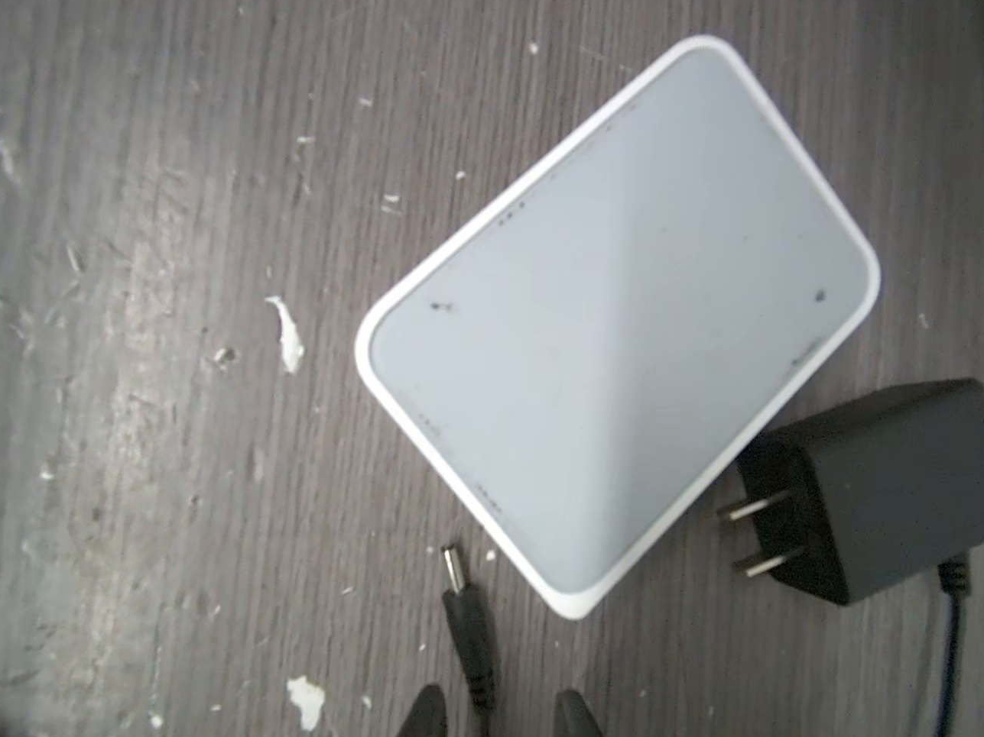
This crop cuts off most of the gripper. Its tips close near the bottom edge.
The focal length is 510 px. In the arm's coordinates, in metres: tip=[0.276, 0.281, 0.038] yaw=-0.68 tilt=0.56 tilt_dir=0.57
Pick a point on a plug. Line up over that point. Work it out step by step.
Plug: pixel (462, 594)
Where the gripper would land: (476, 662)
Gap right in the image: about -0.003 m
Gap up in the image: about 0.015 m
Image right, in the arm's axes = (cos(yaw), sin(yaw)) = (cos(-0.68), sin(-0.68)) = (0.778, -0.629)
Image up, in the arm's axes = (-sin(yaw), cos(yaw)) = (0.629, 0.778)
Move = gap right * image right + gap up * image up = -0.003 * (0.778, -0.629) + 0.015 * (0.629, 0.778) = (0.007, 0.014) m
New position = tip + move = (0.276, 0.281) + (0.007, 0.014) = (0.283, 0.295) m
Distance to move = sqrt(0.007^2 + 0.014^2) = 0.016 m
Already lined up (within 0.02 m)? 0.016 < 0.02, so yes
